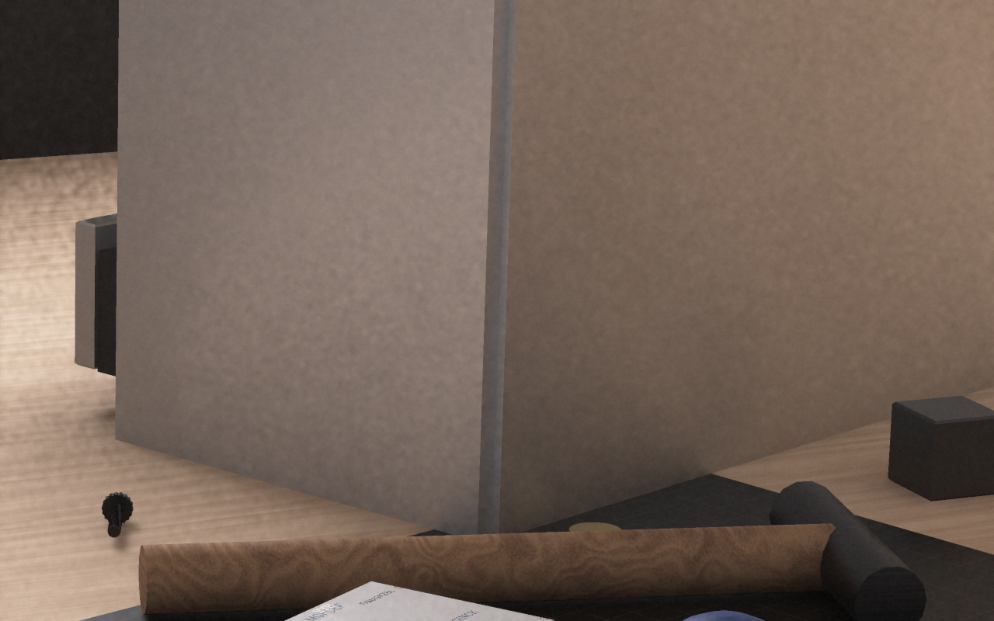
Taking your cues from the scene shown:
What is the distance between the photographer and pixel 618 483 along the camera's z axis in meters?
1.53

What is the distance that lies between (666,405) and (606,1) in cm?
17.5

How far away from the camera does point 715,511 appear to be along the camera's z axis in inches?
60.07

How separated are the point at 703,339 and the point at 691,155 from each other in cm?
7.9

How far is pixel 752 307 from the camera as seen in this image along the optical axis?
158.1 cm

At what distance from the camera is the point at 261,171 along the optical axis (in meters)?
1.52

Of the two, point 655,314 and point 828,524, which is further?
point 655,314

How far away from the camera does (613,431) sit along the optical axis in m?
1.52

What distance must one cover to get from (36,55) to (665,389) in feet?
2.35

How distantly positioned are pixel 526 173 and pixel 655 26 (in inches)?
3.51

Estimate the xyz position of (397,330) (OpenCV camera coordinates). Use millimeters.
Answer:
(-38, 8, 1487)

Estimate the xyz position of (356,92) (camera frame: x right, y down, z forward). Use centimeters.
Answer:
(-5.4, -8.4, 148.1)

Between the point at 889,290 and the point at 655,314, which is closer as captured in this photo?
the point at 655,314

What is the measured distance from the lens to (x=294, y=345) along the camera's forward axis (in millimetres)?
1524

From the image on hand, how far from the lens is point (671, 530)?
141.0 centimetres

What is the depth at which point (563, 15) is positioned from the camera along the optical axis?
145.4cm

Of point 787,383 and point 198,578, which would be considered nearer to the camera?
point 198,578
